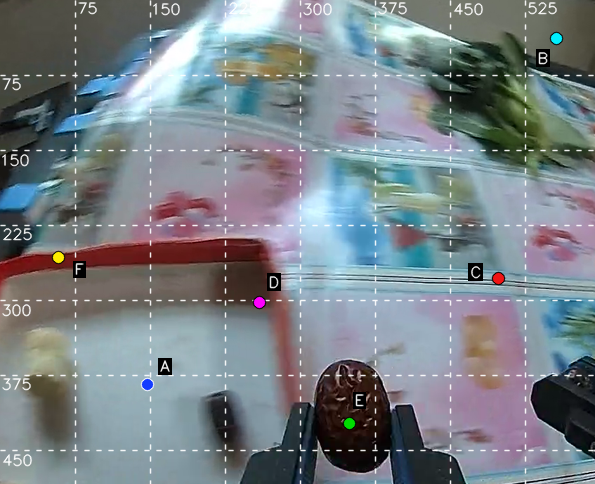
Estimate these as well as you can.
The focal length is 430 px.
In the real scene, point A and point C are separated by 247 mm, point to point.
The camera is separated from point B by 1155 mm.
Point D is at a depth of 270 mm.
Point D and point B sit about 1445 mm from each other.
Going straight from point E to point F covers 235 mm.
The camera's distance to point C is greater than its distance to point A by 58 mm.
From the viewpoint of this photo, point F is 258 mm away.
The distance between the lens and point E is 105 mm.
